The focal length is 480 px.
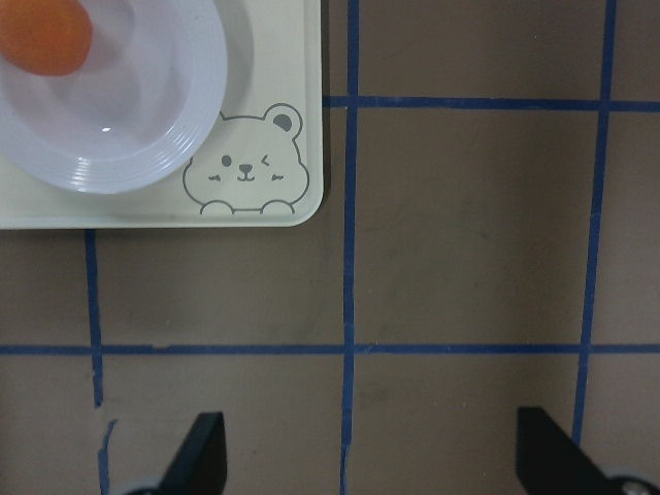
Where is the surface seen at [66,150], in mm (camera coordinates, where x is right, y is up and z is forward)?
(-241, 89, 435)

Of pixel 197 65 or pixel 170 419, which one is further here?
pixel 170 419

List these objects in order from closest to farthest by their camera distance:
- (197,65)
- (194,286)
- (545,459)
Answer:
(545,459)
(197,65)
(194,286)

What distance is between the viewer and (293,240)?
1.499ft

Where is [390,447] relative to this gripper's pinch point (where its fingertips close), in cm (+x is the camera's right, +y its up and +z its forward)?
(4.8, -14.7, 33.2)

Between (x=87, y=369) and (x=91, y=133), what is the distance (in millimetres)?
225

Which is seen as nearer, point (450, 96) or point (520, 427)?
point (520, 427)

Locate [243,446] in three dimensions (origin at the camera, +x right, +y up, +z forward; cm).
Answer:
(-8.9, -20.1, 48.5)

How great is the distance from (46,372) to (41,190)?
0.176m

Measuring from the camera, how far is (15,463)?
47.4cm

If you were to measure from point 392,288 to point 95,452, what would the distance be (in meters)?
0.337

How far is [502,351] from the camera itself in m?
0.481

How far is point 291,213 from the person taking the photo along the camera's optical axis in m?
0.450

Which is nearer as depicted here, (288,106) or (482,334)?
(288,106)

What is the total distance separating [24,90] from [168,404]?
32.1 cm

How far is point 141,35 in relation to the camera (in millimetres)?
422

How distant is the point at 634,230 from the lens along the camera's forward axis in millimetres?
466

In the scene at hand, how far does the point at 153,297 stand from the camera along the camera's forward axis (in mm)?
459

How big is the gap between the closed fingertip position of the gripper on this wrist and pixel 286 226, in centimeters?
30.9

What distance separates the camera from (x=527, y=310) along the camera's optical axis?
1.558 ft

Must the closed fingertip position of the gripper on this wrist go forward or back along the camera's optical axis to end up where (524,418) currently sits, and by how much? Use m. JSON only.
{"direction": "back", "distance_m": 0.019}

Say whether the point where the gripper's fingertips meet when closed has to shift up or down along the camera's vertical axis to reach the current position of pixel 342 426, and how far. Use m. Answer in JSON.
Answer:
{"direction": "down", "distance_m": 0.124}

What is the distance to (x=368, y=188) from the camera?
45.2 cm

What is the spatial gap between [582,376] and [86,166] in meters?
0.524

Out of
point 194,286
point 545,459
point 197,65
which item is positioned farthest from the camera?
point 194,286

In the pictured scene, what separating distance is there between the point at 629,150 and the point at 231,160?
1.232ft

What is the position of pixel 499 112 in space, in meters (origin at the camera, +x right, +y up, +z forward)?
(0.155, 0.125, 0.445)
